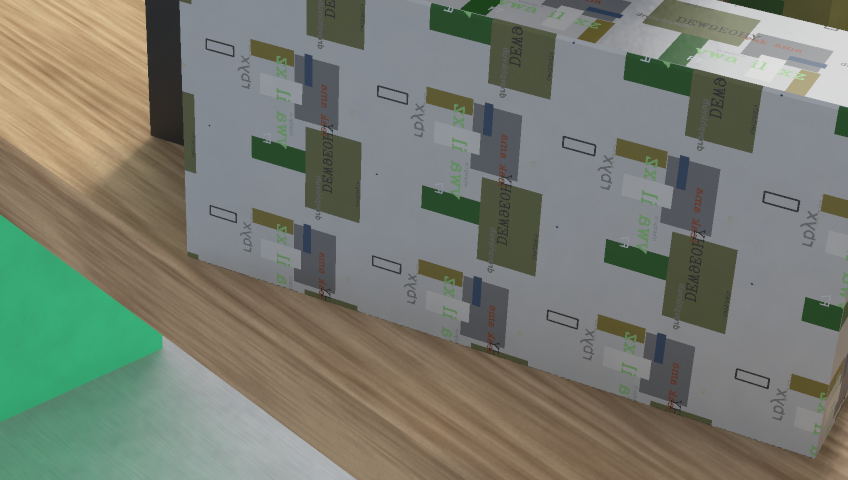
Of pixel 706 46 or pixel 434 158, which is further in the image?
pixel 434 158

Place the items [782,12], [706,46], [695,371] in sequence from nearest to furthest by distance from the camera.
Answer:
1. [706,46]
2. [695,371]
3. [782,12]

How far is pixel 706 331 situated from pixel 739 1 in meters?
0.22

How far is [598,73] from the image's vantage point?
444 mm

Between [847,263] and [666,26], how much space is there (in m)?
0.07

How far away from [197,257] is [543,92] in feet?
0.42

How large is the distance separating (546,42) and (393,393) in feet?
0.33

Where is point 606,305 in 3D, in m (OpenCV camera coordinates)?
(0.045, 0.016, 0.474)

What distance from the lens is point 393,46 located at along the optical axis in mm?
467

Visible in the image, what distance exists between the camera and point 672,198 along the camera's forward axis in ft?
1.48

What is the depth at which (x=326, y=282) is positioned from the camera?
0.51 m

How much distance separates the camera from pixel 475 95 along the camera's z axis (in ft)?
1.52

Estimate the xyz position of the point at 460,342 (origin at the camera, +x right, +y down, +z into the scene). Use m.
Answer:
(0.010, 0.027, 0.502)

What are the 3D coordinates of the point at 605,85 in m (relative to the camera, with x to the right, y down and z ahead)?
(0.042, -0.036, 0.444)

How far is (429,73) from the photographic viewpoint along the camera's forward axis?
466 mm

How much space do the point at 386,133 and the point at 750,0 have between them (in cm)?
22.0

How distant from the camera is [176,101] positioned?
0.58 m

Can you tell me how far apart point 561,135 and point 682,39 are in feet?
0.12

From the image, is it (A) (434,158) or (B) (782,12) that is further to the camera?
(B) (782,12)

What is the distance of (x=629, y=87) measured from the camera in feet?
1.45

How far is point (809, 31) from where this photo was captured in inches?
17.77

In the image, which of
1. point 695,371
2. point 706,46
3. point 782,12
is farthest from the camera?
point 782,12
